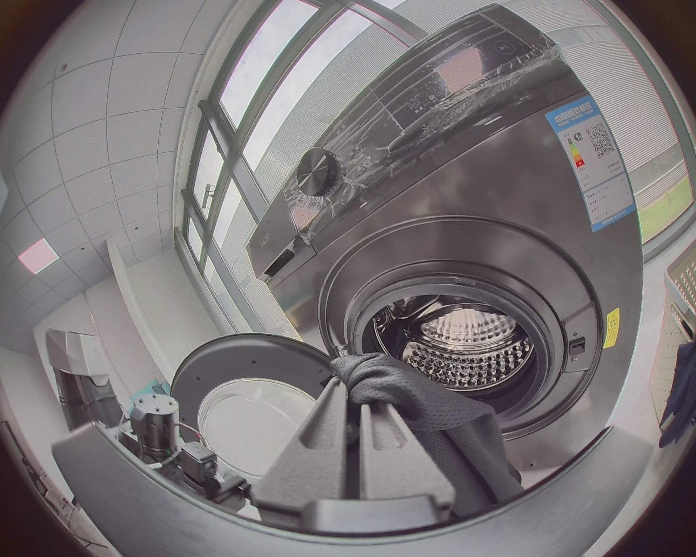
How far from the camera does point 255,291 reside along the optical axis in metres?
2.211

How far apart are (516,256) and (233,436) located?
53.3cm

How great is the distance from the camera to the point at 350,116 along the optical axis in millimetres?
169

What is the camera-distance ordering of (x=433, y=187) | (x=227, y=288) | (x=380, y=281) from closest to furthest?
(x=433, y=187) < (x=380, y=281) < (x=227, y=288)

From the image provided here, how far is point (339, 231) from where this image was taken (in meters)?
0.243

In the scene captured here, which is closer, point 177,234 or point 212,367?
point 212,367

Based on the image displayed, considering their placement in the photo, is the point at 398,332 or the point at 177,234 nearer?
the point at 398,332

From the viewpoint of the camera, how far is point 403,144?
0.495 ft

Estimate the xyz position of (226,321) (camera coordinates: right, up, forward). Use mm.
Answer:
(-2380, -860, 3232)

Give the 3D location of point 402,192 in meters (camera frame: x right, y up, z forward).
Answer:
(0.055, 0.088, 0.179)

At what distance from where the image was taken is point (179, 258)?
2940mm

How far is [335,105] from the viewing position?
33.90 inches

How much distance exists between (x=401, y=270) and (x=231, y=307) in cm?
331.6

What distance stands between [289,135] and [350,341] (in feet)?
4.668

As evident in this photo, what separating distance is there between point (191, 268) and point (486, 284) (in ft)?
13.866

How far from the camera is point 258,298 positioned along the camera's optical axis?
2259 millimetres

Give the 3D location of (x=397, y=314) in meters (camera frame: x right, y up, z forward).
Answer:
(0.172, -0.129, 0.639)

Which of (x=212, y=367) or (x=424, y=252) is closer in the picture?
(x=424, y=252)

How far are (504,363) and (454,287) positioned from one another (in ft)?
1.390

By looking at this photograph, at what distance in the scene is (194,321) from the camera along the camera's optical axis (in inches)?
112.39

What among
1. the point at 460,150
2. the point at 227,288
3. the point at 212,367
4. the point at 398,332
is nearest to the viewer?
the point at 460,150

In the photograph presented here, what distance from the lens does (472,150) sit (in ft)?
0.415

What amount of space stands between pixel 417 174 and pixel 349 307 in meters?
0.221
